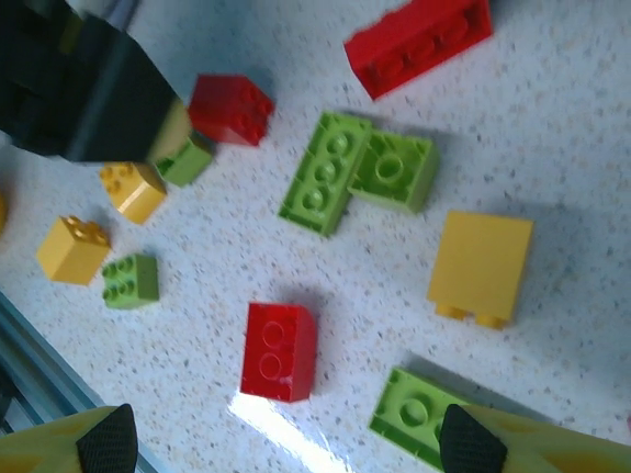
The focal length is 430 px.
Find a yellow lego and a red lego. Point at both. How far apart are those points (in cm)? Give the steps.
Yellow lego: at (479, 269), depth ≈ 16.5 cm
Red lego: at (419, 35), depth ≈ 19.7 cm
Difference in the image plane ≈ 10.9 cm
Depth difference = 19.7 - 16.5 = 3.2 cm
Distance = sqrt(difference in the image plane^2 + depth difference^2) = sqrt(10.9^2 + 3.2^2) = 11.4 cm
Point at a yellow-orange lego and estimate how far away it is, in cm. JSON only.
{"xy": [134, 187], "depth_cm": 29.8}
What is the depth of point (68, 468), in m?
0.066
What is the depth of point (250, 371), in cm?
22.1
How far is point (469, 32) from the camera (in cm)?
20.3
